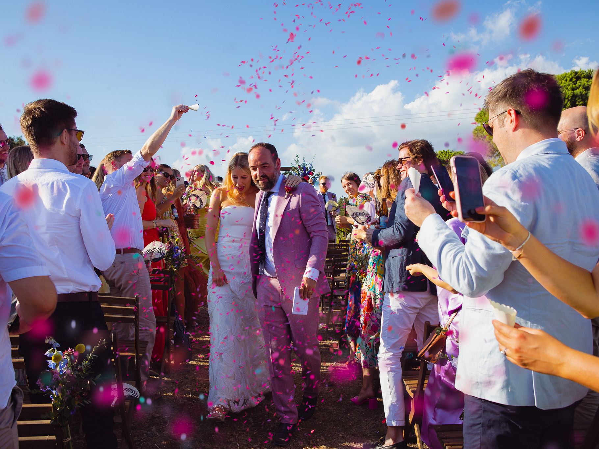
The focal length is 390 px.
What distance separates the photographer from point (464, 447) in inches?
65.9

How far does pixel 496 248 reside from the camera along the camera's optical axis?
1.45 meters

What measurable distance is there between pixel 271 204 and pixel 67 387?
2.23 meters

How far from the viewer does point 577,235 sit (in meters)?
1.55

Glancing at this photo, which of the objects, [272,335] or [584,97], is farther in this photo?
[584,97]

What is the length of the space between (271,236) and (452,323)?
171cm

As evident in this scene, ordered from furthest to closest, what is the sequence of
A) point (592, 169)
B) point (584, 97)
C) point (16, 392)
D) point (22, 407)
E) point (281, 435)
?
1. point (584, 97)
2. point (281, 435)
3. point (592, 169)
4. point (22, 407)
5. point (16, 392)

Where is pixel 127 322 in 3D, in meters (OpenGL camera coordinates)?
(-1.42, -0.80, -3.15)

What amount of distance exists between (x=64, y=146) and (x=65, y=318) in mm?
1072

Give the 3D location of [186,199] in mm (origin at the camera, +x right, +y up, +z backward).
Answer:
(-2309, 509, -7868)

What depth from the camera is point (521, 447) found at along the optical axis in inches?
61.6

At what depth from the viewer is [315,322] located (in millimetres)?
3637

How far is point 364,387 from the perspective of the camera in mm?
4155

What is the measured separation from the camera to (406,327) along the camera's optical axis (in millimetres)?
3301

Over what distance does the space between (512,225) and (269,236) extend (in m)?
2.52

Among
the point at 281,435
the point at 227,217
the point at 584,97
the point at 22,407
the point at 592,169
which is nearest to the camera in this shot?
the point at 22,407

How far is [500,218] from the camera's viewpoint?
133cm

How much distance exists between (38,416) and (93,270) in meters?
0.84

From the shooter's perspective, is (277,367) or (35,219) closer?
(35,219)

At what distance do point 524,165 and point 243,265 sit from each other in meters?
2.88

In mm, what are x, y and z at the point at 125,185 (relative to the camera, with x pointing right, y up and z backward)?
(-1897, 429, -4170)

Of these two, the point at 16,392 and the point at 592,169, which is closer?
the point at 16,392

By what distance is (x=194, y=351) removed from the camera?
18.3 feet
